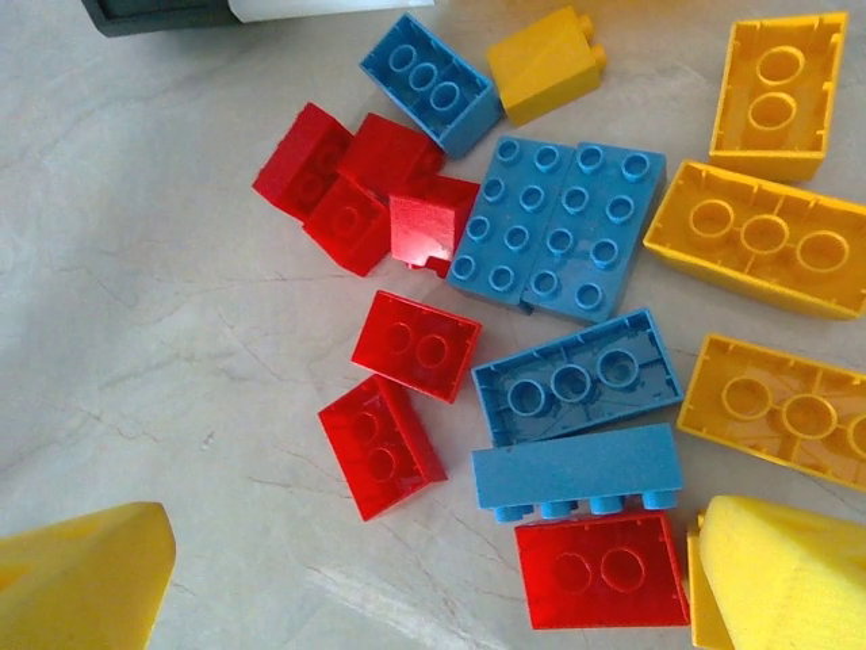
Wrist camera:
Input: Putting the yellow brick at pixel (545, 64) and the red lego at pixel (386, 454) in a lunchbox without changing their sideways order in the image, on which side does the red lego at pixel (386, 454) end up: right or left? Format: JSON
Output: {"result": "left"}
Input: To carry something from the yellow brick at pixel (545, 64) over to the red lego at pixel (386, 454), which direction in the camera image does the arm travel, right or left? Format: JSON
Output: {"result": "left"}
